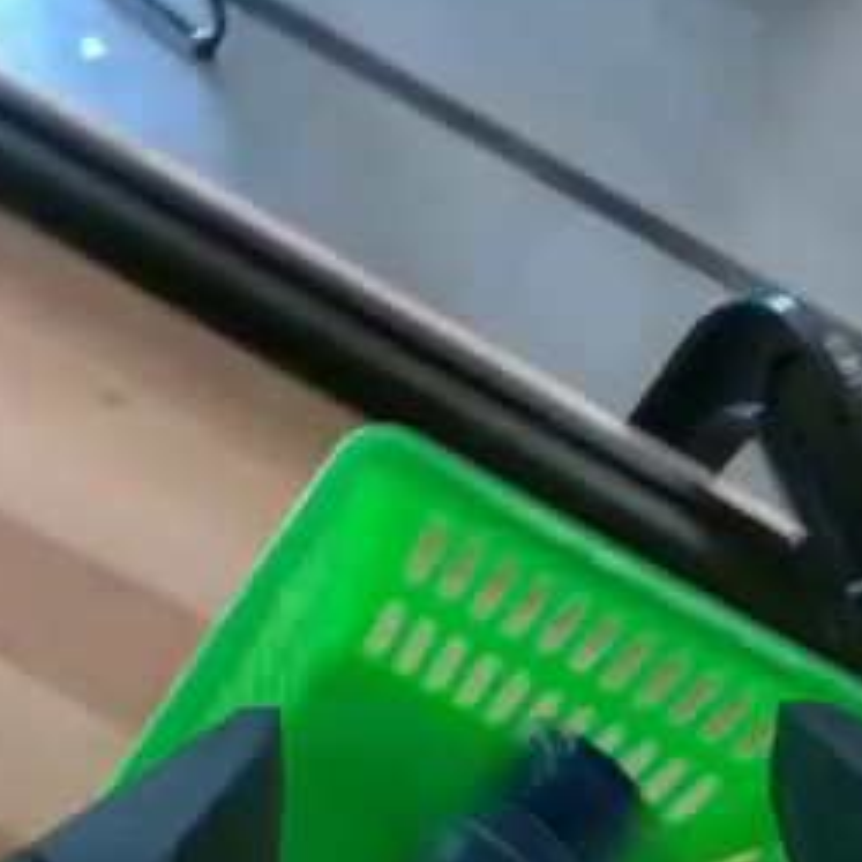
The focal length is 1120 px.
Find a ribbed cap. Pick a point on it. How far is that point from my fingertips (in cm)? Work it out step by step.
Where the fingertips would meet: pixel (550, 738), depth ≈ 10.9 cm
Ribbed cap: pixel (579, 794), depth ≈ 19.7 cm
Ahead = object depth − fingertip depth = 19.7 − 10.9 = 8.8 cm
Right of the fingertips ≈ 1.4 cm
Down from the fingertips ≈ 2.5 cm
Distance = √(ahead² + right² + down²) = √(8.8² + 1.4² + 2.5²) = 9.3 cm
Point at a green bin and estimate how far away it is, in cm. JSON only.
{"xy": [503, 604], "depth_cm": 20.1}
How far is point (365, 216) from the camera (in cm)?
157.2
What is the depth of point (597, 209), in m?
1.75
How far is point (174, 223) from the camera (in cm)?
26.6
